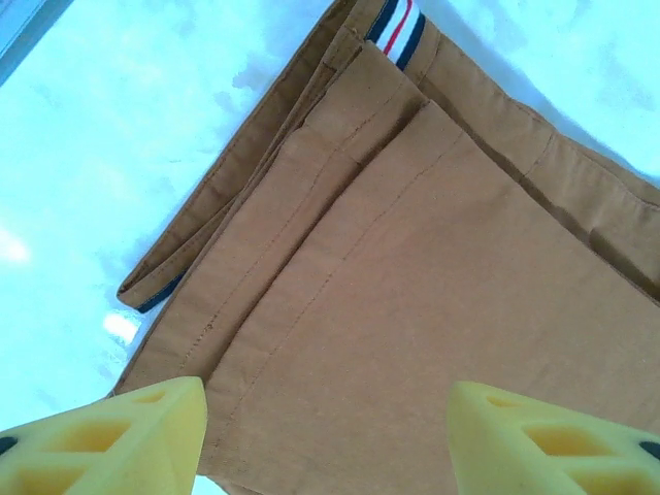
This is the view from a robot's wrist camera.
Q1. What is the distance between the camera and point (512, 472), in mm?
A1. 64

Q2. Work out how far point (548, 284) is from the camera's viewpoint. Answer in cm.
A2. 22.5

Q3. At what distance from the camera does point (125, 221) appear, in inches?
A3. 7.6

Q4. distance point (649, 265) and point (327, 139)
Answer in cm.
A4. 20.8

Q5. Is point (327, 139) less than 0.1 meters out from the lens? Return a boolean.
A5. false

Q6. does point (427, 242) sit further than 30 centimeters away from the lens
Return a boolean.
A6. false

